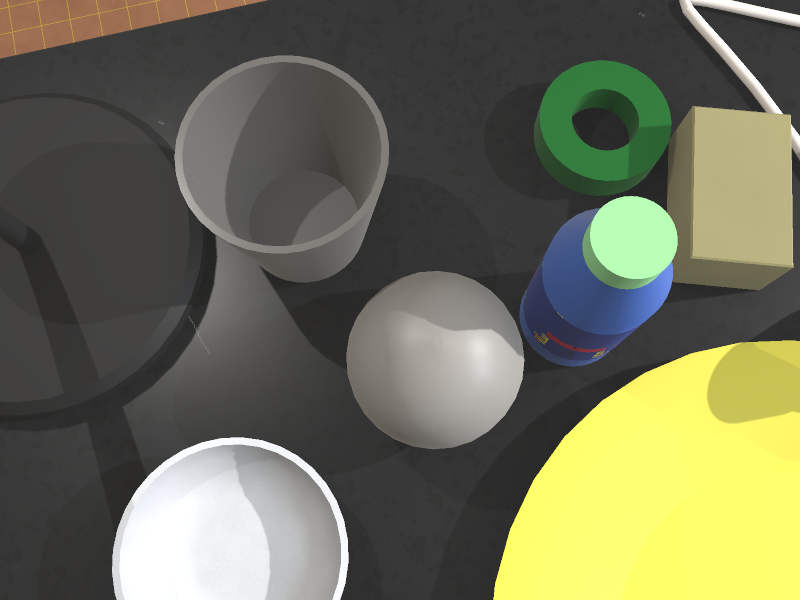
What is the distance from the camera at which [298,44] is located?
44.7 centimetres

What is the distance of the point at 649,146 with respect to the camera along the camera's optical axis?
1.350ft

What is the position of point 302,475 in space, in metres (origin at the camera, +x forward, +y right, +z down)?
(0.372, -0.042, 0.075)

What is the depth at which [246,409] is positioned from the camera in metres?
0.399

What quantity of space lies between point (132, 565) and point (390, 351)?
0.144 m

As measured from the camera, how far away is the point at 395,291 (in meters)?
0.350

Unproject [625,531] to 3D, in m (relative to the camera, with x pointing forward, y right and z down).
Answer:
(0.379, 0.098, 0.101)

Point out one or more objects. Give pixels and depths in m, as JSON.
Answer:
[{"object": "box", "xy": [731, 197], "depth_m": 0.384}]

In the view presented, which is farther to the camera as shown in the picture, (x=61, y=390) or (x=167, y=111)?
(x=167, y=111)

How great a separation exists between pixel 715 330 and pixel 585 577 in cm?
13.0

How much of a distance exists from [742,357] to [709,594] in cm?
10.4

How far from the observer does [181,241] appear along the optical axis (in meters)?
0.401

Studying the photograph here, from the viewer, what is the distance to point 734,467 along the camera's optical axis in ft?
1.271

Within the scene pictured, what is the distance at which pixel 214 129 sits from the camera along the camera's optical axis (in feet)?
1.189

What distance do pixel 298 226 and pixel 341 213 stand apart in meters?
0.022

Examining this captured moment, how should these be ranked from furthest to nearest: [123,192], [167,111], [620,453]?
[167,111]
[123,192]
[620,453]

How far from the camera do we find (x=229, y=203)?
0.391 metres

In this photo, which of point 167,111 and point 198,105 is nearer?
point 198,105
